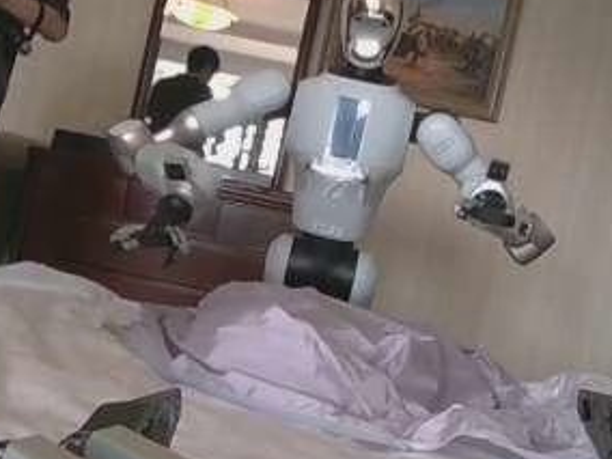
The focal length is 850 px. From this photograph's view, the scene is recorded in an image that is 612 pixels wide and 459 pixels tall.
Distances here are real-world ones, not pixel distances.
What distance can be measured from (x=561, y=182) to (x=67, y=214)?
2056 mm

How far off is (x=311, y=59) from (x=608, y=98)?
130.3cm

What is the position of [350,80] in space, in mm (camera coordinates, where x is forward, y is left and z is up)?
(1955, -104, 346)

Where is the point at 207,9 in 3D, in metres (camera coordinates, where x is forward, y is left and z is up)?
(3.665, 0.422, 0.955)

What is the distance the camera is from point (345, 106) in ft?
6.33

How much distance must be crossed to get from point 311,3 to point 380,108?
1.86m

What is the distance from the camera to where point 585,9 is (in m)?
3.61

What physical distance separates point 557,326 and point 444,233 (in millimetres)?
630

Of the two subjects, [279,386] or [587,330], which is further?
[587,330]

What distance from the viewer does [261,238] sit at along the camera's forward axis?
10.634 ft

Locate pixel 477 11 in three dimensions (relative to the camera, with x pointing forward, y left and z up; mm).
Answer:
(3621, -746, 946)

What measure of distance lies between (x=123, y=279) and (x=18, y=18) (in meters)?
1.31

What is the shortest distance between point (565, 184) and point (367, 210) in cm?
190.7

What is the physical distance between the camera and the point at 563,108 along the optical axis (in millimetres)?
3621

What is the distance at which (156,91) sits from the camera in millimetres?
3689

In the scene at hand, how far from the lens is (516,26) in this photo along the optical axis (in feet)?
11.89

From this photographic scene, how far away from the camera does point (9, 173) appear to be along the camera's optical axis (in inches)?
131.39

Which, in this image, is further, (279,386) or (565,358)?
(565,358)

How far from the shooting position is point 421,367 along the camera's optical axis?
133.2 centimetres

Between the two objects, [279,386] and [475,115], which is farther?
[475,115]

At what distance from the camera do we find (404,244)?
145.18 inches
